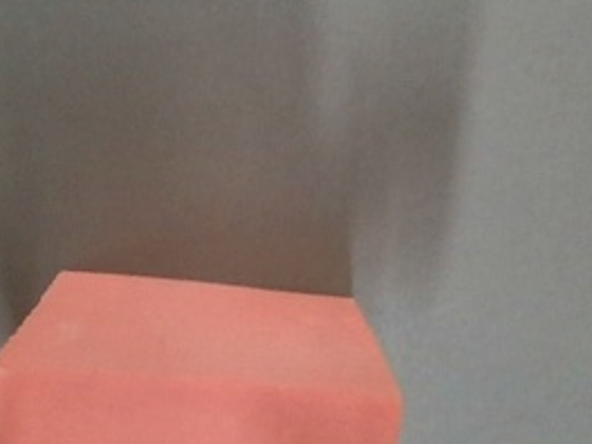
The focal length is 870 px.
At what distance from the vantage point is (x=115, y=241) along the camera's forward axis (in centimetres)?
17.6

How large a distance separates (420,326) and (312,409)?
6.4 centimetres

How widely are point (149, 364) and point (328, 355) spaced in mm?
31

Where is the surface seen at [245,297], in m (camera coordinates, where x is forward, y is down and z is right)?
(0.173, 0.015, -0.010)

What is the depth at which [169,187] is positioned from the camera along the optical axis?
0.174m

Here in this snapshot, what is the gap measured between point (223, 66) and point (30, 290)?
2.39 inches

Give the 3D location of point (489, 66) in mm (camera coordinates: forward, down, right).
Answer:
(174, -31, 38)

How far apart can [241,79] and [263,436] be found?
7.3cm

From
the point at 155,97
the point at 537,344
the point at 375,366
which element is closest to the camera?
the point at 375,366

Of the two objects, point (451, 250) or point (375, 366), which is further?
point (451, 250)

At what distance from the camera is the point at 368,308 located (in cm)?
18.5

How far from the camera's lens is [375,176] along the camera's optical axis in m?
0.178

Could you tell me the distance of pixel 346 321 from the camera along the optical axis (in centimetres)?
16.5

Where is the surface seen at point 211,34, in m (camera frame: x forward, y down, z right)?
(0.167, -0.036, -0.016)

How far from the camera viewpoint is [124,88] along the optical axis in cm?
16.8

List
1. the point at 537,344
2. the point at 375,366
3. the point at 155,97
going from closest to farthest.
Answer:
the point at 375,366
the point at 155,97
the point at 537,344

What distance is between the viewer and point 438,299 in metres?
0.186

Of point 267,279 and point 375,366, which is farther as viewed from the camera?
point 267,279

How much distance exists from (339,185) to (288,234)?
15 millimetres

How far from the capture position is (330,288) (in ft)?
0.601

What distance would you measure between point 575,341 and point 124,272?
98 mm

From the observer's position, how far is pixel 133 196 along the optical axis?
0.174 metres

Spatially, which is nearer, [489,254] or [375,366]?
[375,366]
